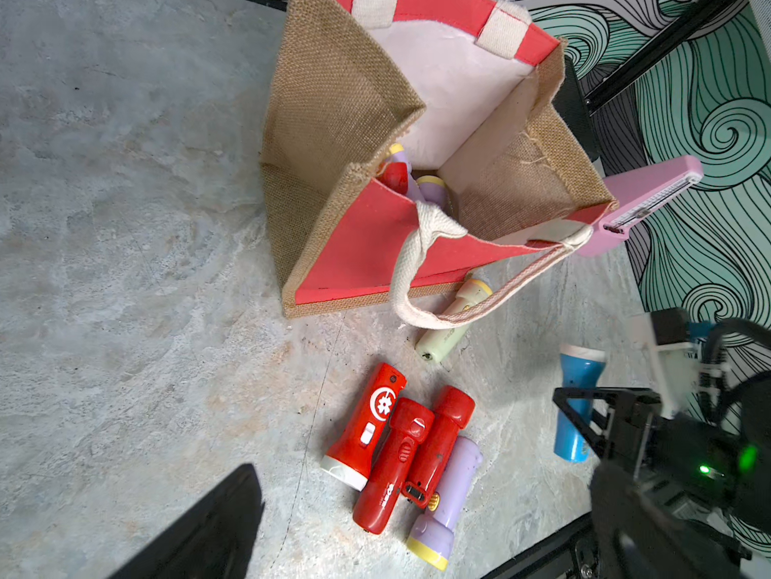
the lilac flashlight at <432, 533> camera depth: 348 mm
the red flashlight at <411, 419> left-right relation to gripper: Left
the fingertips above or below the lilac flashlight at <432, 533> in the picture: Above
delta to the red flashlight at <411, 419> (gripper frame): 12 mm left, 201 mm down, 201 mm forward
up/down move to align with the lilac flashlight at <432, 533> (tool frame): 284 mm down
